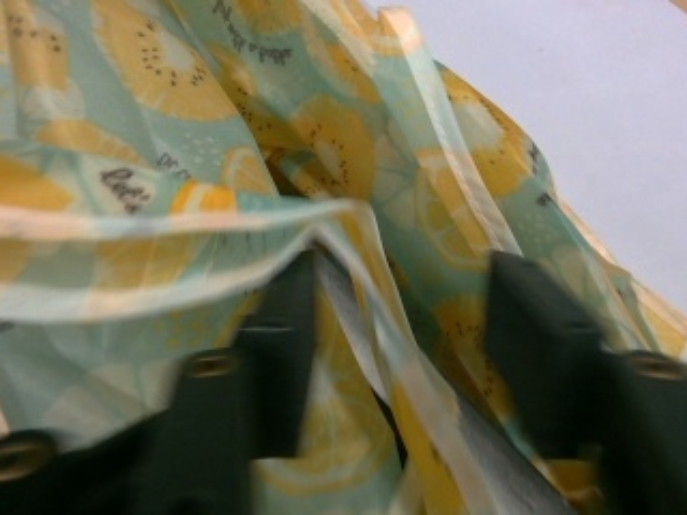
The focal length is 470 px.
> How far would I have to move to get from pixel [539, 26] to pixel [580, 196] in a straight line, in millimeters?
129 mm
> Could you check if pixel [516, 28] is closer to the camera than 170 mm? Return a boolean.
false
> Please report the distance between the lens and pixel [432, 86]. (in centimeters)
12.7 cm
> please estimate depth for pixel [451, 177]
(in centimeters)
12.5 cm
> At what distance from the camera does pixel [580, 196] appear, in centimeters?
24.7 cm
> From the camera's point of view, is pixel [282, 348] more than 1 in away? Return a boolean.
true
